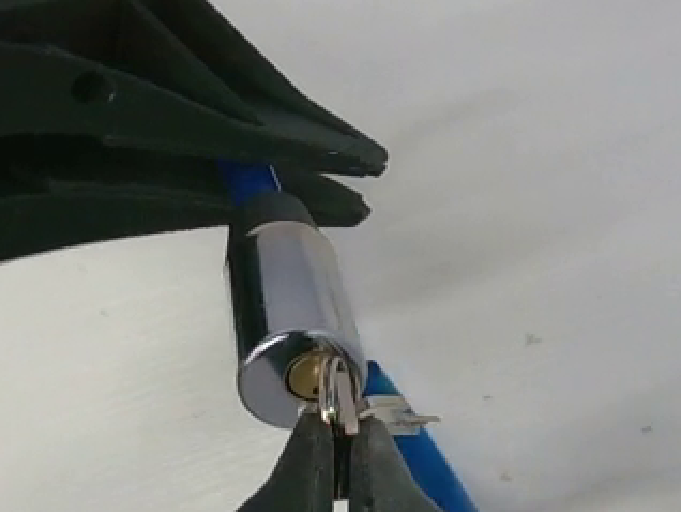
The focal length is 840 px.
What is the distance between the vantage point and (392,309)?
1.260 feet

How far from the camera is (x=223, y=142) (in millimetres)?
209

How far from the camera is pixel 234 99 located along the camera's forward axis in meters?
0.222

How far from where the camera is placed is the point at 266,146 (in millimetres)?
213

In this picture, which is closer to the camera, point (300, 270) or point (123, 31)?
point (300, 270)

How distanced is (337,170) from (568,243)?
187mm

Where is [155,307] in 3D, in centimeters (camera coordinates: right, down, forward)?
(-9.0, 2.5, 40.8)

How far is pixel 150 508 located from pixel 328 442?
10.84 inches

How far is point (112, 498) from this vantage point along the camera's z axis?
1.246 feet

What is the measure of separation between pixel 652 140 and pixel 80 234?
0.277 meters

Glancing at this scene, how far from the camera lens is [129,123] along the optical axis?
7.82 inches

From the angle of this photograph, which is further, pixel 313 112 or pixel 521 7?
pixel 521 7

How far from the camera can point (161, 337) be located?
1.319 ft

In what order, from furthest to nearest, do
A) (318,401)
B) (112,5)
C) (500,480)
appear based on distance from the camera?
1. (500,480)
2. (112,5)
3. (318,401)

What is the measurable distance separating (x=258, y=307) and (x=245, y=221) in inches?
1.29

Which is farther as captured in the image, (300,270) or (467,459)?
(467,459)

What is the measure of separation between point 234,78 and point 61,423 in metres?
0.230

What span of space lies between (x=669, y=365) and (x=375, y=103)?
18.6 cm

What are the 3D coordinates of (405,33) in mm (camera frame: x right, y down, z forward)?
(33, -111, 432)

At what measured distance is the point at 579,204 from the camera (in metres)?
0.384

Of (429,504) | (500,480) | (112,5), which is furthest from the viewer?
(500,480)

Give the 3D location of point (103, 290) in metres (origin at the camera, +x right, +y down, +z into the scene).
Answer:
(-0.117, 0.017, 0.417)

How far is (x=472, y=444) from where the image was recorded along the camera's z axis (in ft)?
1.169
